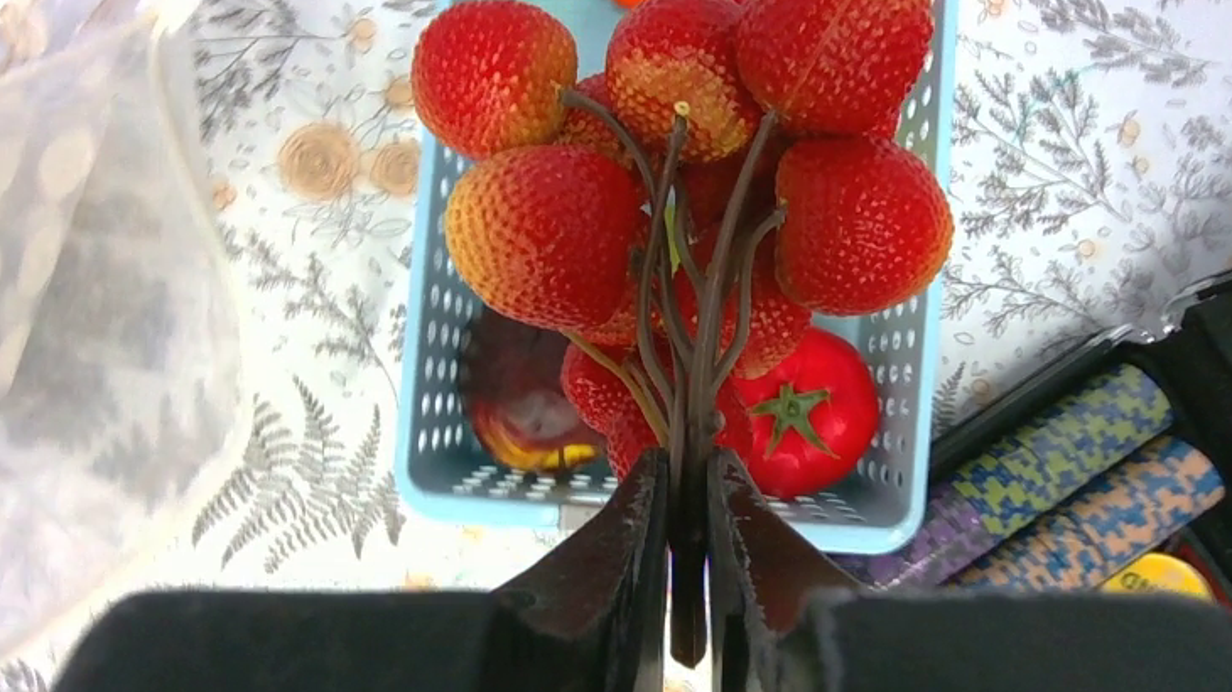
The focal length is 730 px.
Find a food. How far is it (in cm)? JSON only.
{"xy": [493, 59], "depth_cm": 15.4}
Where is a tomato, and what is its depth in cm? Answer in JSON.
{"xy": [812, 400], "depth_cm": 30.8}
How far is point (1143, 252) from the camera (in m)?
0.388
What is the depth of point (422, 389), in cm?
29.3
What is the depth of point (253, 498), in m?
0.362
